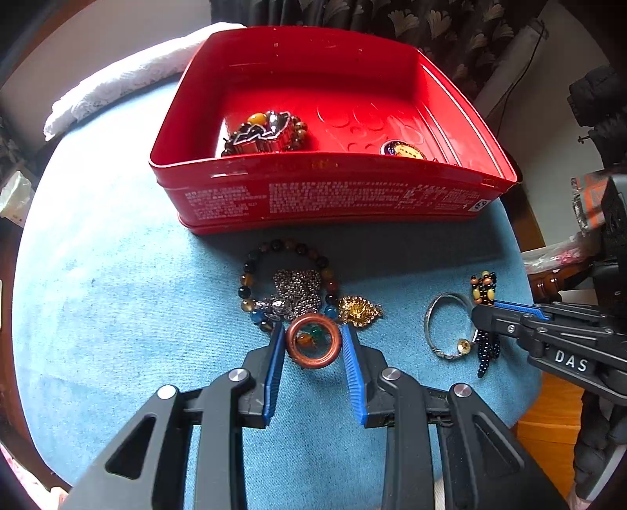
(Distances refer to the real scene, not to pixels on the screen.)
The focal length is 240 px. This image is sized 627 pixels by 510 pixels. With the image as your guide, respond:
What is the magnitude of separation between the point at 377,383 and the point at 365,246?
0.10 m

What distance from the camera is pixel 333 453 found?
0.12 meters

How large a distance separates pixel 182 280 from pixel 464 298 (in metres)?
0.21

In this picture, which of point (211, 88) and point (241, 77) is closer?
point (211, 88)

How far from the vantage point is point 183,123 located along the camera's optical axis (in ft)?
0.41

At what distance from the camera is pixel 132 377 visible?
0.365ft

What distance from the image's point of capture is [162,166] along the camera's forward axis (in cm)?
8.5

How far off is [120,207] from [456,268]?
0.914 feet

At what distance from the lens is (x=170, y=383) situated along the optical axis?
0.381ft

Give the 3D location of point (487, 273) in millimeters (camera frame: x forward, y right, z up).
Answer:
(148, 133, -5)

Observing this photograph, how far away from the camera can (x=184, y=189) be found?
0.333ft

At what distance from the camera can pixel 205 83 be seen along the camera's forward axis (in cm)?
16.2

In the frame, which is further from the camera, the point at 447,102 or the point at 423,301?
the point at 447,102

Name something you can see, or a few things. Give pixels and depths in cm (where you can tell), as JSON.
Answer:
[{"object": "white lace cloth", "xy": [118, 85]}, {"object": "beaded bracelet", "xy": [266, 133]}, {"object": "gold brooch", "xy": [359, 309], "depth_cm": 14.3}, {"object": "round pendant", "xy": [402, 150], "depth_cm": 19.2}, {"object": "dark bead bracelet", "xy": [250, 270]}, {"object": "red tin", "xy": [333, 196], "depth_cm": 13.1}]

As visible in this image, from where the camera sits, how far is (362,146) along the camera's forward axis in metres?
0.20

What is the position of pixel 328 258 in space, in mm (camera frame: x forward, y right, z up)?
(155, 10, 5)

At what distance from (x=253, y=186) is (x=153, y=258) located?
0.09 meters

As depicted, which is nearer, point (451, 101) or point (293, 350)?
point (293, 350)
